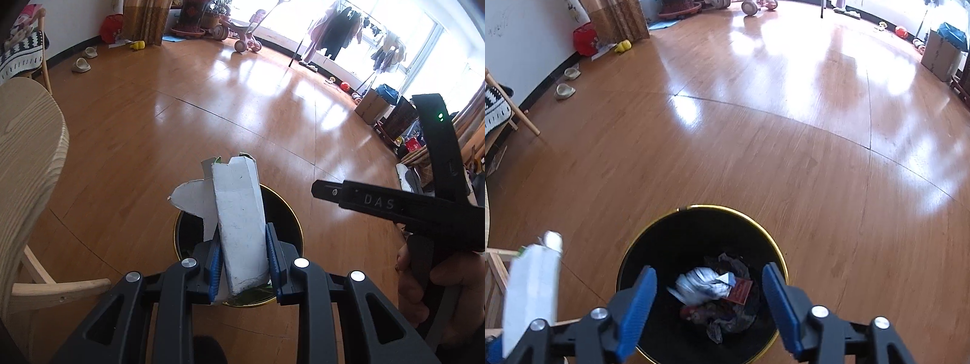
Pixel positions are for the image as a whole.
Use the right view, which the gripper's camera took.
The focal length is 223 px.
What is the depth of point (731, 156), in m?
0.679
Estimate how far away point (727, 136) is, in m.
0.717
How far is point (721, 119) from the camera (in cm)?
75.5
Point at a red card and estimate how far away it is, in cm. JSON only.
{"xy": [740, 291], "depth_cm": 45.8}
